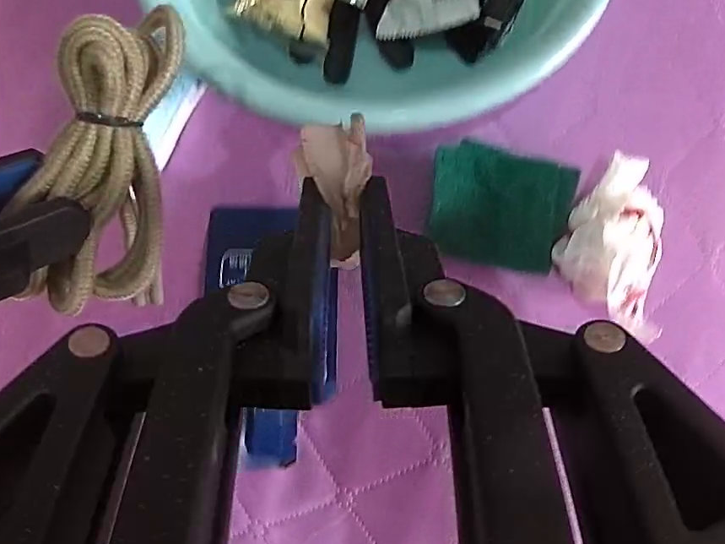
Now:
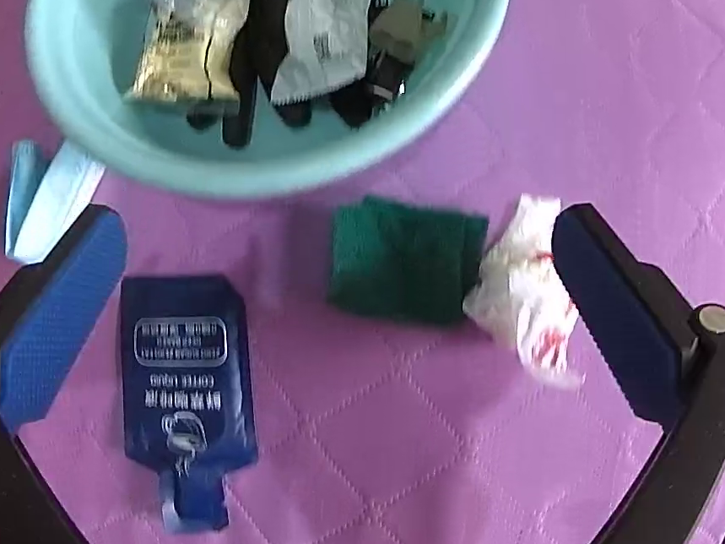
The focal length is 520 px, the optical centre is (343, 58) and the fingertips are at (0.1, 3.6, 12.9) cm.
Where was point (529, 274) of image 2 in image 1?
[620, 227]
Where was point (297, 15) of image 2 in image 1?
out of view
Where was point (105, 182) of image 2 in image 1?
[203, 107]
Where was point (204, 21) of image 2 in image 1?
out of view
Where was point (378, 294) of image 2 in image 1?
[474, 234]
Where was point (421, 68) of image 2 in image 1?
[530, 17]
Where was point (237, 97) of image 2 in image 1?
[326, 40]
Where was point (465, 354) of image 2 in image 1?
[546, 301]
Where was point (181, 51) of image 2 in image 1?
out of view
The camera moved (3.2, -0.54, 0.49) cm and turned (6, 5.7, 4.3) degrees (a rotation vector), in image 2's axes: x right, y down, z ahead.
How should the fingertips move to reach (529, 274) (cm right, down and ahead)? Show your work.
Match in image 1: (620, 227)
Lens distortion: too large to triangulate
Estimated depth: about 21.0 cm
Right of the camera: about 8.4 cm
Down from the camera: about 9.7 cm
From the fingertips = (right, down, depth) - fingertips = (8.4, 9.7, 21.0) - (0.1, 3.6, 12.9) = (8.3, 6.1, 8.1) cm
Between the fingers? no
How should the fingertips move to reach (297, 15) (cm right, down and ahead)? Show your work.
Match in image 1: out of view, so can't triangulate
Estimated depth: about 28.4 cm
Right of the camera = (x - centre x) * depth / focal length = (297 - 343) * 28.4 / 520 = -2.5 cm
Down from the camera = (y - centre y) * depth / focal length = (15 - 58) * 28.4 / 520 = -2.3 cm
From the fingertips = (right, down, depth) - fingertips = (-2.5, -2.3, 28.4) - (0.1, 3.6, 12.9) = (-2.6, -5.9, 15.5) cm
Between the fingers? no
